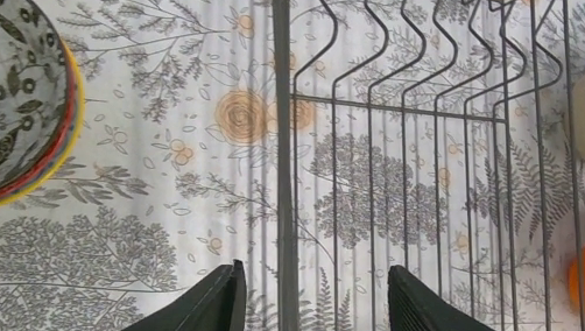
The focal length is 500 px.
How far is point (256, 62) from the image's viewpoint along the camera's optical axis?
381 millimetres

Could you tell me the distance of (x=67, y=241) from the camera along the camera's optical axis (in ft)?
1.04

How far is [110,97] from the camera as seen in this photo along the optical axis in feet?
1.12

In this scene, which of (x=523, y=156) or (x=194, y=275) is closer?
(x=194, y=275)

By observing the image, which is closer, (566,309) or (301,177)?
(301,177)

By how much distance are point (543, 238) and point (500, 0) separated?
22.6cm

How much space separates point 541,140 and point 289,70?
22.8 cm

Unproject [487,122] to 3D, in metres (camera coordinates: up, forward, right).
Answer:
(0.038, 0.450, 0.178)

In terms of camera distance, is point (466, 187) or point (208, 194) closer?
point (208, 194)

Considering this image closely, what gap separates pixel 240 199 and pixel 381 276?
0.419ft

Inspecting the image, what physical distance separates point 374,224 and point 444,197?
2.86 inches

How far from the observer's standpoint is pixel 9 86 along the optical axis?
28.2cm

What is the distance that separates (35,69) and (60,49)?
3.6 centimetres

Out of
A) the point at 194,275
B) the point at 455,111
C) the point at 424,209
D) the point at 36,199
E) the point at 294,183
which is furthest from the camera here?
the point at 455,111

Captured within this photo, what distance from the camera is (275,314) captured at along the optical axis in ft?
1.17

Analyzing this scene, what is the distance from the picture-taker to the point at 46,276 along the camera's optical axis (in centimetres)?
31.0

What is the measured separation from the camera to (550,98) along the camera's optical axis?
48.3 centimetres

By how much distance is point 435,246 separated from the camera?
41.0 centimetres

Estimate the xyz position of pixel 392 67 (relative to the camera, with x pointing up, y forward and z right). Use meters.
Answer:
(0.081, 0.422, 0.084)

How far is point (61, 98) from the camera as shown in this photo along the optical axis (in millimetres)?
251

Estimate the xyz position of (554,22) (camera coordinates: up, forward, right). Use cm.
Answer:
(14.3, 50.0, 26.3)

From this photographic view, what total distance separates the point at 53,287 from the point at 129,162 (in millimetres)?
91

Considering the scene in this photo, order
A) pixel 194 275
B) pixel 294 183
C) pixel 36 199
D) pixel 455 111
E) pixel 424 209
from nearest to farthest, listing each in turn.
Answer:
pixel 36 199 < pixel 194 275 < pixel 294 183 < pixel 424 209 < pixel 455 111
